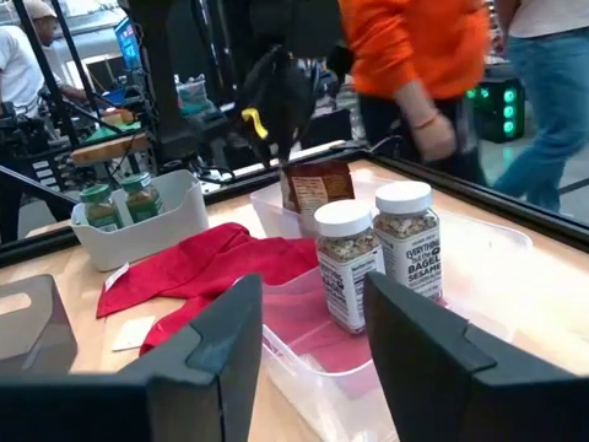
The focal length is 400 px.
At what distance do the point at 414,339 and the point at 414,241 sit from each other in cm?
26.4

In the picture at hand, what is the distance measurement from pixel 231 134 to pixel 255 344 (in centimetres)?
38.9

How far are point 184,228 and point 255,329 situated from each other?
554 mm

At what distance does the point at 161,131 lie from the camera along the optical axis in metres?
0.65

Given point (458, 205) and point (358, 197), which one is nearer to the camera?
point (458, 205)

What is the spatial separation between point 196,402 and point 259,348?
4.8 cm

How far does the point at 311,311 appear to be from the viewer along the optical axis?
0.37m

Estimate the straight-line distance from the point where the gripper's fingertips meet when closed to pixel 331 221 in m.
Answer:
0.20

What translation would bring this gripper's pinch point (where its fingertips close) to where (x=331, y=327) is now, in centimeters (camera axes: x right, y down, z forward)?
(2.8, 7.8, 25.5)

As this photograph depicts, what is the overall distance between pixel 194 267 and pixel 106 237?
16.6 centimetres

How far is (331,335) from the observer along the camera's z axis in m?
0.35

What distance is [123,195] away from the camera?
641 mm

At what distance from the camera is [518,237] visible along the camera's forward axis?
43.9cm

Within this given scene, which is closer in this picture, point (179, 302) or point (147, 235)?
point (179, 302)

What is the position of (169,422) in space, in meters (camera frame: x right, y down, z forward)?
(-0.012, 0.020, 0.038)

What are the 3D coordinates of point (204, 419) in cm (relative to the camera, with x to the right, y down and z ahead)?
(-1.1, 2.5, 5.0)

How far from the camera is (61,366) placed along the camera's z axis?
37.2 centimetres

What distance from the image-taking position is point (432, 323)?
7.6cm

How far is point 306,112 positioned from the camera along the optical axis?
416 mm

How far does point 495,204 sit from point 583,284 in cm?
16.9

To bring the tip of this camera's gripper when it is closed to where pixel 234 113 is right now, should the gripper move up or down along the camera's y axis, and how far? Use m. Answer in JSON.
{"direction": "up", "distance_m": 0.136}

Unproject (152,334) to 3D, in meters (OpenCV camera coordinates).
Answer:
(-0.140, 0.112, 0.387)

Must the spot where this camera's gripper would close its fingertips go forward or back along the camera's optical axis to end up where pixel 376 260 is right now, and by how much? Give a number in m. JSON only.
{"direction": "forward", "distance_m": 0.214}

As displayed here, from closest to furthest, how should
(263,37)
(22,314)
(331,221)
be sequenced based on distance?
(331,221), (263,37), (22,314)

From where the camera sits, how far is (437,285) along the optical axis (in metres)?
0.36

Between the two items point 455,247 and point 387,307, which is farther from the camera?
point 455,247

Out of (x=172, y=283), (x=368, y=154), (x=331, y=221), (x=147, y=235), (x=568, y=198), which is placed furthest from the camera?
(x=568, y=198)
